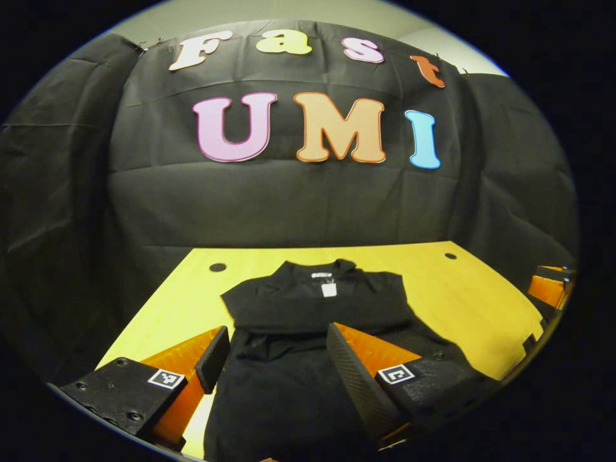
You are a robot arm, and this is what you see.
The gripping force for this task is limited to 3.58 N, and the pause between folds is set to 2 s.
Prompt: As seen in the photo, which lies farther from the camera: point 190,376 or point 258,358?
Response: point 258,358

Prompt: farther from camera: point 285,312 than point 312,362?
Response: yes

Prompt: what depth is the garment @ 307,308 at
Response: about 351 millimeters

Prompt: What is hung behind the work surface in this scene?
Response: A black fabric backdrop is hung behind the work surface.

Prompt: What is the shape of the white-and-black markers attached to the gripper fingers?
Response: Square

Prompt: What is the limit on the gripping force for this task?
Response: The gripping force is limited to 3.58 N.

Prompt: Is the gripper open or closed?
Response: The gripper is open.

